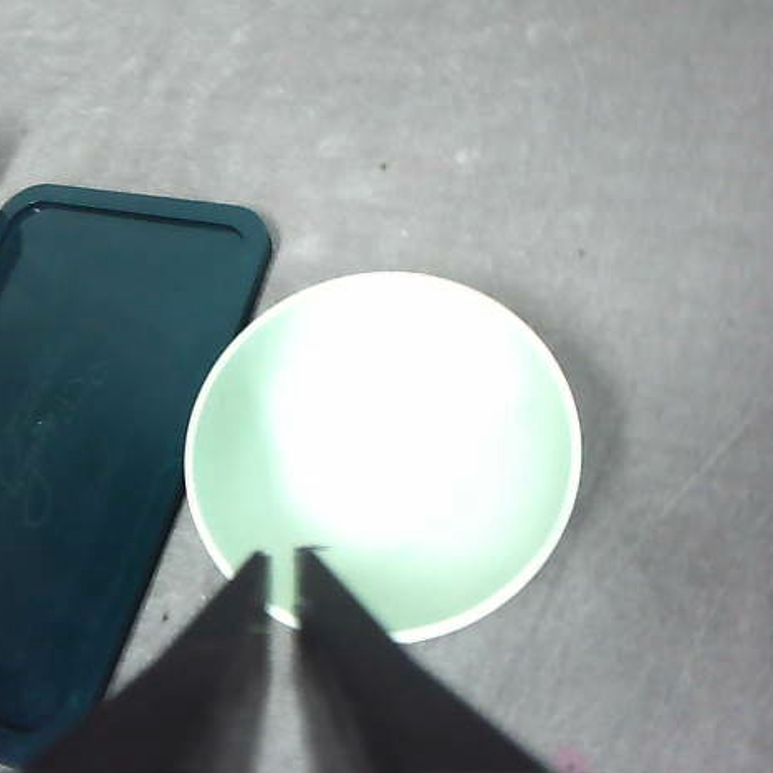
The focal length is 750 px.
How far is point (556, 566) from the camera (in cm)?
28.2
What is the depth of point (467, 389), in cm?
30.9
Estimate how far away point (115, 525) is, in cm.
32.6
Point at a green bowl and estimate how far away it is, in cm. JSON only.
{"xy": [386, 422], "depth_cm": 32.3}
